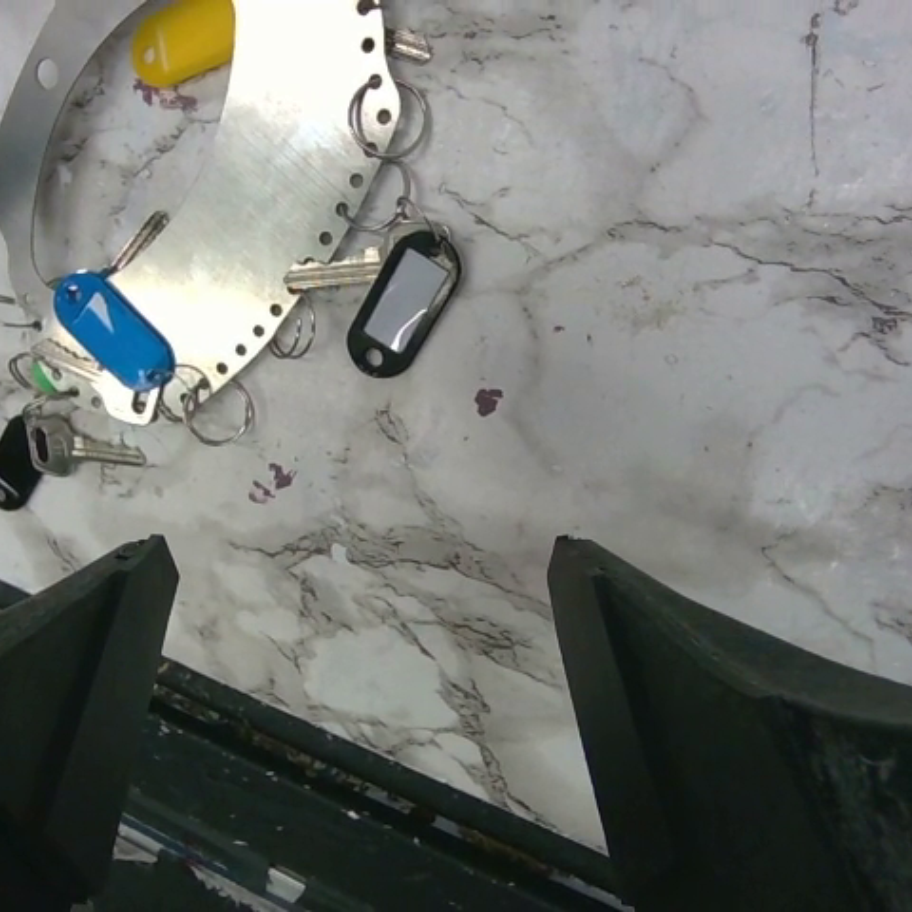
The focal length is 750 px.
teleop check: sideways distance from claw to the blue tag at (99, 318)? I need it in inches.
left: 3.6 inches
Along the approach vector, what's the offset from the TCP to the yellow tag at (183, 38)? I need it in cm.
16.6 centimeters
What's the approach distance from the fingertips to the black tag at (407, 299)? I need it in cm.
10.0 centimeters
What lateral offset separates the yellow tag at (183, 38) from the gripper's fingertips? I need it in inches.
left: 2.2 inches
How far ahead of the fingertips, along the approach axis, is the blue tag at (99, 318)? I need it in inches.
4.8 inches
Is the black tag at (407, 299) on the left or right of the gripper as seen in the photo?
right
